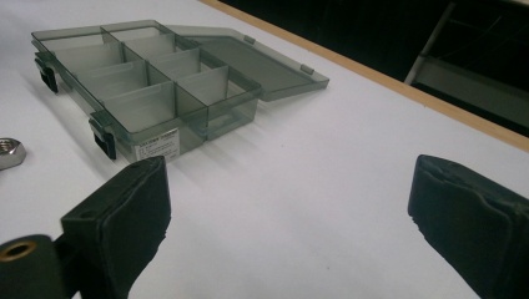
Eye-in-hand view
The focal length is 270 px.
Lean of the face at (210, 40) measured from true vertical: 82 deg
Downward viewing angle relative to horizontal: 41 deg
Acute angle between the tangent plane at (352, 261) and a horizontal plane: 0 deg
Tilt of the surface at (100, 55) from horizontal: 85 deg
